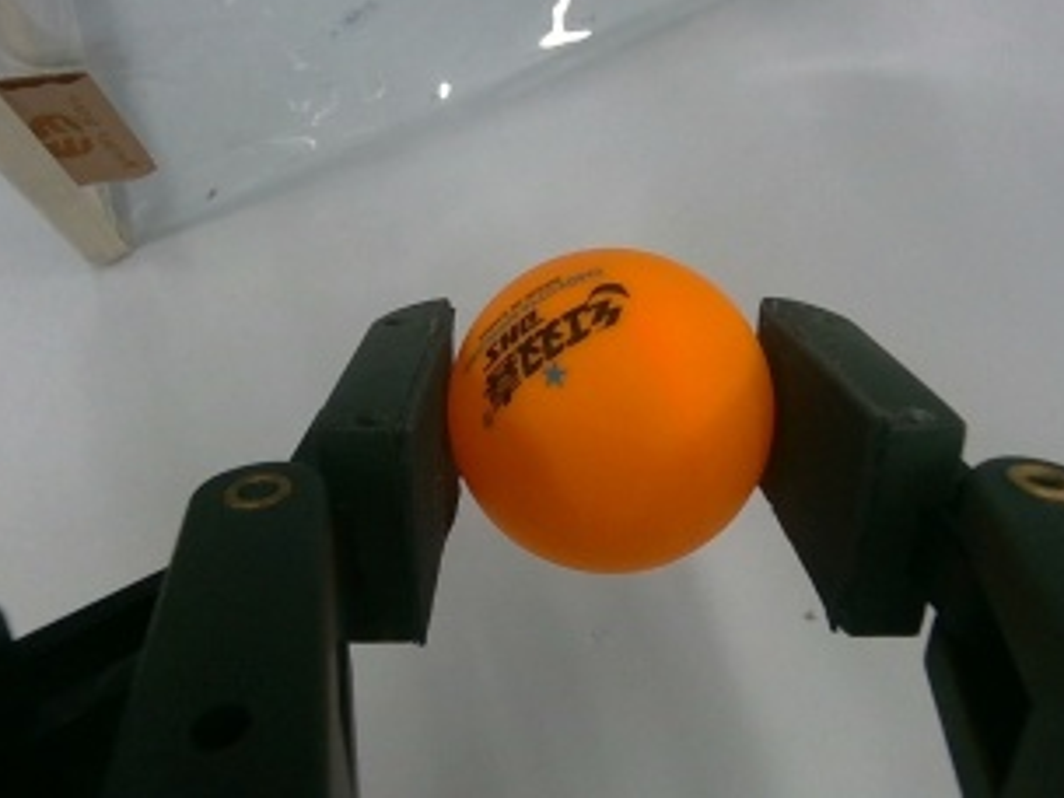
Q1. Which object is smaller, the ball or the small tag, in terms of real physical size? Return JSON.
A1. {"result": "small tag"}

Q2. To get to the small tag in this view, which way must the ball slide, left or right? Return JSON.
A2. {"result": "left"}

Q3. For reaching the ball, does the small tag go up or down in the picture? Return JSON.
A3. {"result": "down"}

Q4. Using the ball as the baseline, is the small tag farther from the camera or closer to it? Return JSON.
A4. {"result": "farther"}

